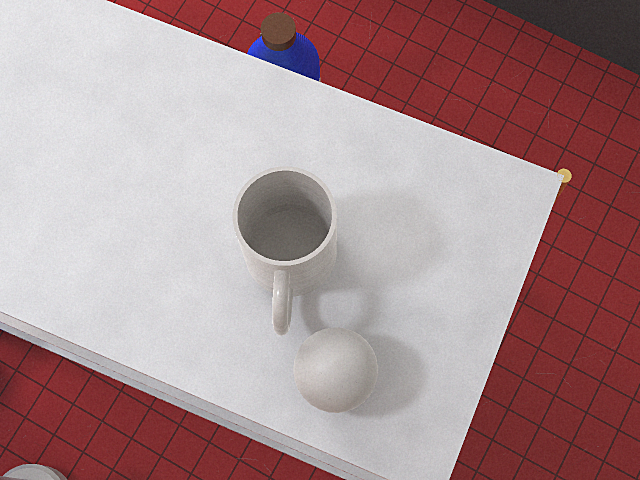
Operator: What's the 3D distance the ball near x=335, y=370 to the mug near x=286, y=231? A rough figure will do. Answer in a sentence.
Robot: The vector from the ball near x=335, y=370 to the mug near x=286, y=231 has a length of 0.13m.
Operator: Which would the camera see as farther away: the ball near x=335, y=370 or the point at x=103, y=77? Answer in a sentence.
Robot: Of the ball near x=335, y=370 and the point at x=103, y=77, the one with the larger depth is the point at x=103, y=77.
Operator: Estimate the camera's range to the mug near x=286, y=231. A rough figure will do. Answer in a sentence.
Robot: The mug near x=286, y=231 lies at roughly 0.71m from the camera.
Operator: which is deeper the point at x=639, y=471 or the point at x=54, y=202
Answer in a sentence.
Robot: Of the point at x=639, y=471 and the point at x=54, y=202, the one sitting further away is the point at x=639, y=471.
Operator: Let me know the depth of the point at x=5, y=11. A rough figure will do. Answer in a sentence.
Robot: The distance between the lens and the point at x=5, y=11 is 0.76m.
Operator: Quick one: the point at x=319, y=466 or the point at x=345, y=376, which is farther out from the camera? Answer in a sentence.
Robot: Between the point at x=345, y=376 and the point at x=319, y=466, the more distant from the lens is the point at x=319, y=466.
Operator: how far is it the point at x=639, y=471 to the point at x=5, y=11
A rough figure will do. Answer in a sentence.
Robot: The vector from the point at x=639, y=471 to the point at x=5, y=11 has a length of 0.71m.
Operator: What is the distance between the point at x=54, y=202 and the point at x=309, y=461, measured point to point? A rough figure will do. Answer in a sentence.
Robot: The Euclidean distance from the point at x=54, y=202 to the point at x=309, y=461 measures 0.37m.
